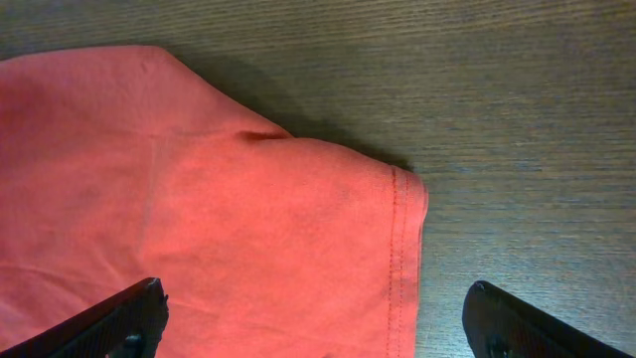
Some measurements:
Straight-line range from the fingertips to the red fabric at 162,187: 5.4 inches.
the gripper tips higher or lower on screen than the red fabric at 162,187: Lower.
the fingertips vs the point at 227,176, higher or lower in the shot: Lower.
